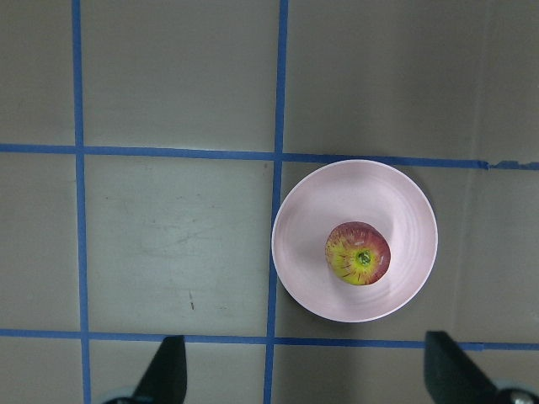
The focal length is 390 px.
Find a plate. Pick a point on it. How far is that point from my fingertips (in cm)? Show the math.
Where the fingertips would meet: pixel (301, 343), depth ≈ 16.0 cm
Plate: pixel (367, 191), depth ≈ 48.1 cm
Forward = object depth - fingertip depth = 48.1 - 16.0 = 32.1 cm
Right of the fingertips ≈ 10.5 cm
Down from the fingertips ≈ -7.1 cm
Total distance = √(forward² + right² + down²) = √(32.1² + 10.5² + (-7.1)²) = 34.5 cm
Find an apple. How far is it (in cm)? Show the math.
Location: (358, 254)
Edge pixels: (333, 229), (381, 277)
Size in the image = √((381 - 333)² + (277 - 229)²) = 68 px
Physical size ≈ 7.3 cm
Distance from the camera = focal length · physical size / size in the image = 390 · 7.3 / 68 = 41.9 cm
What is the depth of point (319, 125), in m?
0.474
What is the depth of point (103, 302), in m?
0.502
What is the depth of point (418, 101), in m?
0.471
